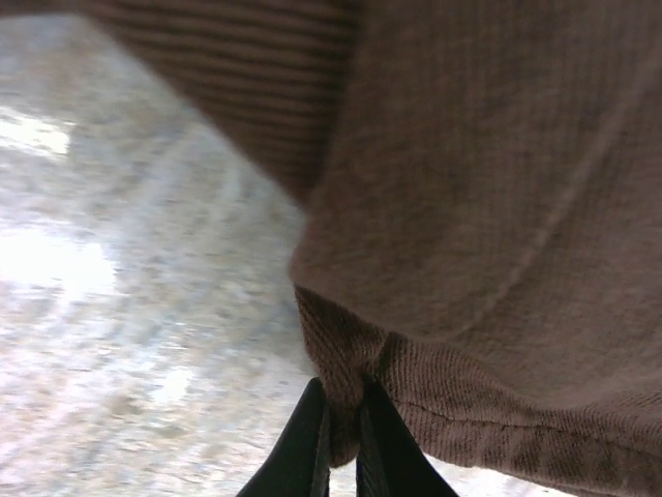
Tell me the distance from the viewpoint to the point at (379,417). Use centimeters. Roughly 7.1 centimeters
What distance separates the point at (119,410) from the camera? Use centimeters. Roughly 8.9 centimeters
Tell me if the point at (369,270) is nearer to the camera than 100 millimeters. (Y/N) Y
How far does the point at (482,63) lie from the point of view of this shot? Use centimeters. Roughly 6.1 centimeters
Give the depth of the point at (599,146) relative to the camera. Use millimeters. Roughly 69 millimeters
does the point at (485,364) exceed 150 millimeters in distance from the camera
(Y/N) N
